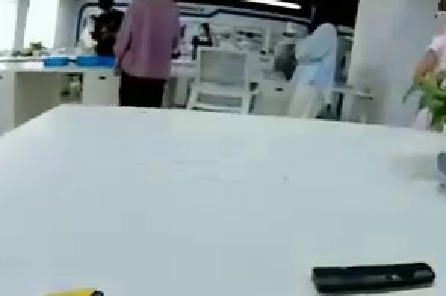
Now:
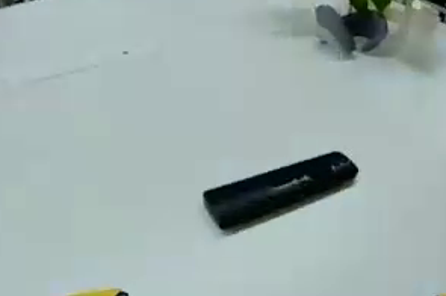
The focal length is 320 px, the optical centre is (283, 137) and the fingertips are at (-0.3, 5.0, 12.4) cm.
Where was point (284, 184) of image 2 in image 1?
[377, 275]
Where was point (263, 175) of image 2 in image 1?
[362, 267]
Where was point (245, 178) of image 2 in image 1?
[347, 267]
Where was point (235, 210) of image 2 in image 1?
[333, 284]
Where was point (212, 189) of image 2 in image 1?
[319, 267]
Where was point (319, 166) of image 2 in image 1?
[407, 270]
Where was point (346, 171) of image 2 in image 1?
[426, 276]
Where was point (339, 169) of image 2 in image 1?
[421, 274]
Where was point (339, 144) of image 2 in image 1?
[428, 257]
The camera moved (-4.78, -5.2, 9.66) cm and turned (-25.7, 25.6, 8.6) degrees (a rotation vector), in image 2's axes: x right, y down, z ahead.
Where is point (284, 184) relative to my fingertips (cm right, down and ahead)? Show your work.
Same point in image 1: (377, 275)
Lens distortion: too large to triangulate
Depth by eye ≈ 27.6 cm
Right of the camera = (x - centre x) * depth / focal length = (284 - 283) * 27.6 / 320 = 0.1 cm
Down from the camera = (y - centre y) * depth / focal length = (184 - 137) * 27.6 / 320 = 4.1 cm
From the fingertips = (right, down, depth) - fingertips = (0.1, 4.1, 27.6) - (-0.3, 5.0, 12.4) = (0.4, -0.9, 15.2) cm
If I closed now, would that point be between the fingertips? no
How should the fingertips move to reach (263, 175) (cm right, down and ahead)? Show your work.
Same point in image 1: (362, 267)
Lens distortion: too large to triangulate
Depth by eye ≈ 28.1 cm
Right of the camera = (x - centre x) * depth / focal length = (263 - 283) * 28.1 / 320 = -1.8 cm
Down from the camera = (y - centre y) * depth / focal length = (175 - 137) * 28.1 / 320 = 3.3 cm
From the fingertips = (right, down, depth) - fingertips = (-1.8, 3.3, 28.1) - (-0.3, 5.0, 12.4) = (-1.5, -1.7, 15.7) cm
If I closed now, would that point be between the fingertips? no
